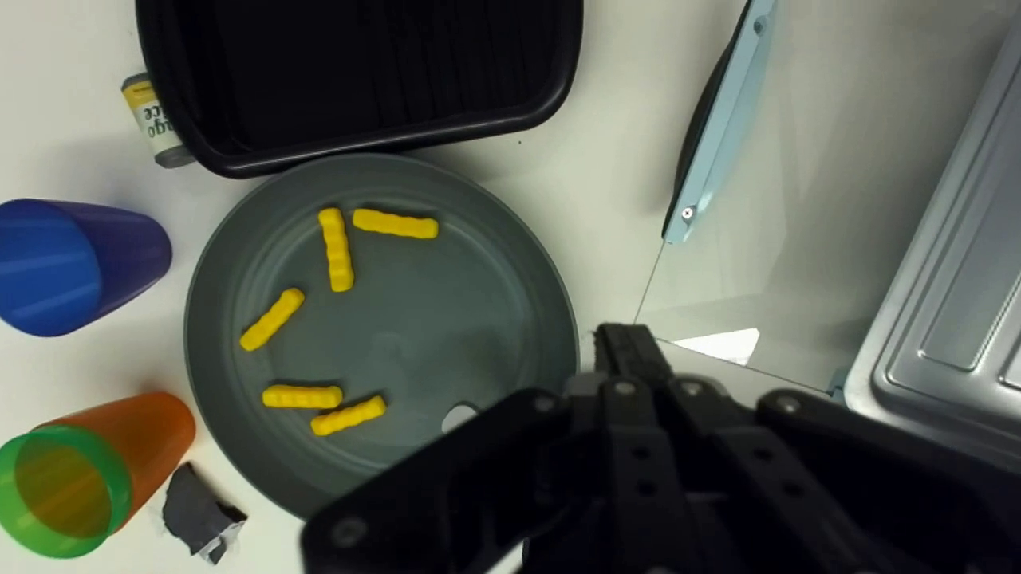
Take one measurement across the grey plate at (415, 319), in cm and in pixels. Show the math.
Real size ≈ 24.5 cm
Edge pixels: (195, 397), (527, 227)
Size in pixels = √((527 − 195)² + (397 − 227)²) = 373 px
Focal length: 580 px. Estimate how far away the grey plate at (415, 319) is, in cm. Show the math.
Depth = focal length × real size ÷ size in pixels = 580 × 24.5 ÷ 373 = 38.1 cm
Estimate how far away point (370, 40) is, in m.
0.358
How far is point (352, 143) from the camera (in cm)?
34.9
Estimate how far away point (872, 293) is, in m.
0.367
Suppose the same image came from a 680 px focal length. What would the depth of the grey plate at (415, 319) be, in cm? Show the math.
Depth = focal length × real size ÷ size in pixels = 680 × 24.5 ÷ 373 = 44.7 cm
